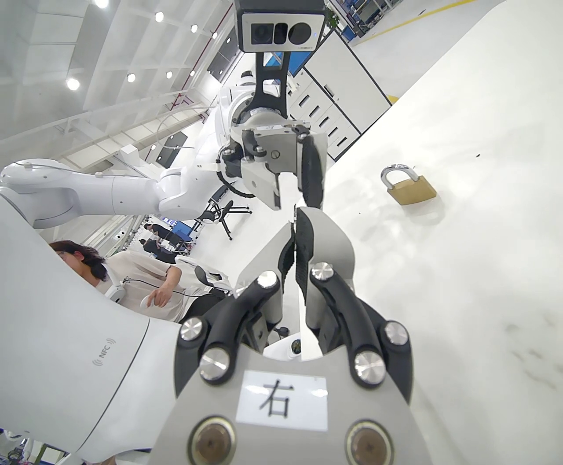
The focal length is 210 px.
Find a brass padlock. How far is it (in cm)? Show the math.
Pixel: (415, 189)
Edge pixels: (387, 166), (422, 201)
Size in the image = √((422 - 387)² + (201 - 166)²) = 49 px
Actual size ≈ 5.9 cm
Depth = focal length · actual size / size in the image = 210 · 5.9 / 49 = 25.3 cm
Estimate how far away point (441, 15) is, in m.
2.414
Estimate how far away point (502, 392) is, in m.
0.113
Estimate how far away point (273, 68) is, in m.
0.198
